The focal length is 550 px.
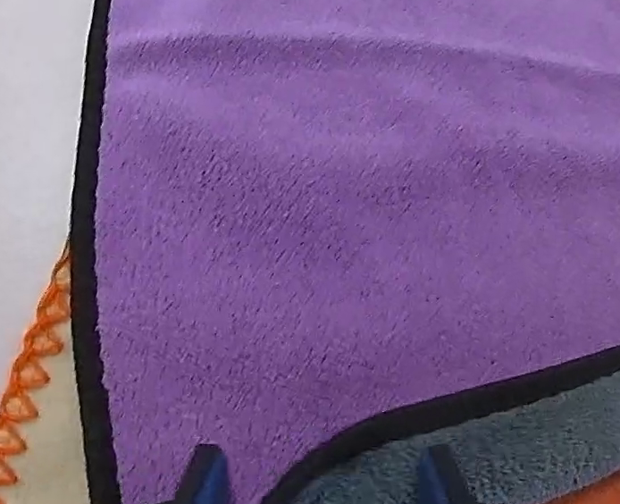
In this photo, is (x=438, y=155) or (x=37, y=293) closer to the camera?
(x=37, y=293)

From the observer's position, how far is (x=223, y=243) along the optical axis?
0.496 ft

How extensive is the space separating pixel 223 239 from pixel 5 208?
0.068m

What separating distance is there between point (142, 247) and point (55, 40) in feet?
0.311

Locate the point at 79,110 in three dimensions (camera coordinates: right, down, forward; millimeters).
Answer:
(-75, -48, 165)

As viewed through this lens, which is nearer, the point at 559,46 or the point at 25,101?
the point at 25,101

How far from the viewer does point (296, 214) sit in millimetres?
159

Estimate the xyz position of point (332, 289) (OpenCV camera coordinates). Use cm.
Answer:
(0.6, 1.0, 15.3)

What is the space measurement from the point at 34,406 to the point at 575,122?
0.715 ft

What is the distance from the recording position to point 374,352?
0.485 ft

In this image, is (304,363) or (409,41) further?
(409,41)

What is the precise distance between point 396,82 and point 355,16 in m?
0.035

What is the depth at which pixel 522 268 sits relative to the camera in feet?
0.555

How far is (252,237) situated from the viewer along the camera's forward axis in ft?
0.505

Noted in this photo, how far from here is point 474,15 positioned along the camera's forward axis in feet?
0.710

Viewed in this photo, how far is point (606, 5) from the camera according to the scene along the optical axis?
10.00 inches

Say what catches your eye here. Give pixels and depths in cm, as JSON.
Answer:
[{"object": "grey underside", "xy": [497, 458], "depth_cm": 13.0}, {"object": "purple towel", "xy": [371, 146], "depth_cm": 17.5}]

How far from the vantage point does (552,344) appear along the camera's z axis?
0.161 m
